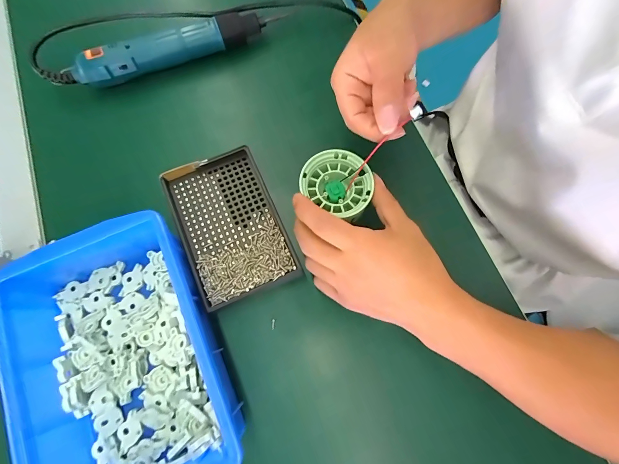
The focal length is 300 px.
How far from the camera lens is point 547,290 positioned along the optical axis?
0.376 m

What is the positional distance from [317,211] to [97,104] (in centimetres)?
30.6

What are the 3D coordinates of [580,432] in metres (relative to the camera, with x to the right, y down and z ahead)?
(0.200, 0.147, 0.222)

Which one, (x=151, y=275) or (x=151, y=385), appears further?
(x=151, y=275)

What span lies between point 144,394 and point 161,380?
1.5cm

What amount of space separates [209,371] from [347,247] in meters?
0.145

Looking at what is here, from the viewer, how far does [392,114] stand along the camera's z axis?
0.720 ft

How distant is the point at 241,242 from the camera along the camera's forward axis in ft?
0.922

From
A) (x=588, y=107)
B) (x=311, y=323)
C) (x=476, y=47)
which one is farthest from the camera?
(x=311, y=323)

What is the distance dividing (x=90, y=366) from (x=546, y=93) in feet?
1.396

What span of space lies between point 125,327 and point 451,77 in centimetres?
53.4

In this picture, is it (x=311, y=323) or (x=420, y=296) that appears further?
(x=311, y=323)

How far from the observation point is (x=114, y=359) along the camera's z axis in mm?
254

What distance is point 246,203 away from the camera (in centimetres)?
29.3

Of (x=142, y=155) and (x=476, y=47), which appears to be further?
(x=476, y=47)

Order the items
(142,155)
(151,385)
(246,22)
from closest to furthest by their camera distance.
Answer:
(151,385), (246,22), (142,155)

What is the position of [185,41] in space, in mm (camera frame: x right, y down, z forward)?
(-135, -209, 329)

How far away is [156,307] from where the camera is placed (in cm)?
25.8

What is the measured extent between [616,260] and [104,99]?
51.8cm

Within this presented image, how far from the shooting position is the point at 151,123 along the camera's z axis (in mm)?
367

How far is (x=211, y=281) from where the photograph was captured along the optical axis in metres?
0.264

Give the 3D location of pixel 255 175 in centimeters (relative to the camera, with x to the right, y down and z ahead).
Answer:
(-5.4, -5.7, 30.0)

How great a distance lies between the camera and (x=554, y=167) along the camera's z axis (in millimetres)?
244
